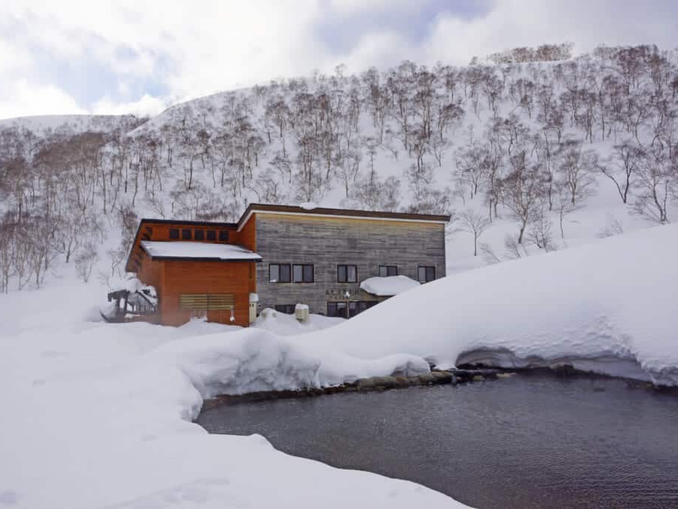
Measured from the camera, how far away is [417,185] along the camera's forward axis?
60736 millimetres

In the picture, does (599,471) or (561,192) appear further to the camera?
(561,192)

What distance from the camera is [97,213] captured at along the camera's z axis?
2232 inches

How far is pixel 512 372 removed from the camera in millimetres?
14739

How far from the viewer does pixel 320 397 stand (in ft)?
40.3

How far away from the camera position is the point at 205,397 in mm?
11337

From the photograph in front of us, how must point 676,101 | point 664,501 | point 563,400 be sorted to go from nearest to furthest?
1. point 664,501
2. point 563,400
3. point 676,101

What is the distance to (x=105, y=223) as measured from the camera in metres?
55.0

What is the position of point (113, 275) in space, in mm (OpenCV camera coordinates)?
(-23269, 2140, 43274)

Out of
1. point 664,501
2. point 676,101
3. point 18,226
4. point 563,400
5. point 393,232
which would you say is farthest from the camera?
point 676,101

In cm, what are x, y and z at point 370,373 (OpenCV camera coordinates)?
(102, 389, 1374)

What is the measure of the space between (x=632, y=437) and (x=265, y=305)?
61.4ft

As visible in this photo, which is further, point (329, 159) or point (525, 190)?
point (329, 159)

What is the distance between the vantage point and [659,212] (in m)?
39.1

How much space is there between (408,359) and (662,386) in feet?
23.7

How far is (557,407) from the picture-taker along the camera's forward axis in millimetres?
10627

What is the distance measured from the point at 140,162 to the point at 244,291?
175ft

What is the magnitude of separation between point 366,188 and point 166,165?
34570 mm

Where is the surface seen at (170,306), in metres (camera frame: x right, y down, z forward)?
(-8.50, 2.63, 21.20)

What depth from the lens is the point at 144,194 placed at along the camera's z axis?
61654 millimetres

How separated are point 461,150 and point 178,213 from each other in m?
44.6

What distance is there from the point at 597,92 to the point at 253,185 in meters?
60.6
